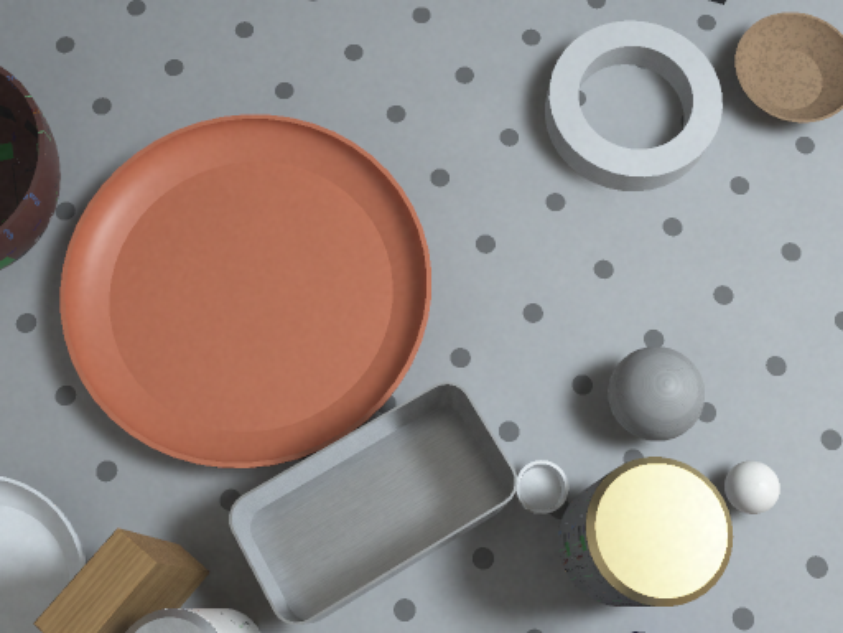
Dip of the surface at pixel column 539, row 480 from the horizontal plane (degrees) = 0
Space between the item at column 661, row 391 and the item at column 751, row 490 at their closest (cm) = 4
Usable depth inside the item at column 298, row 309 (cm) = 2
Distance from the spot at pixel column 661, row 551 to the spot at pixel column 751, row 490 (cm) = 12
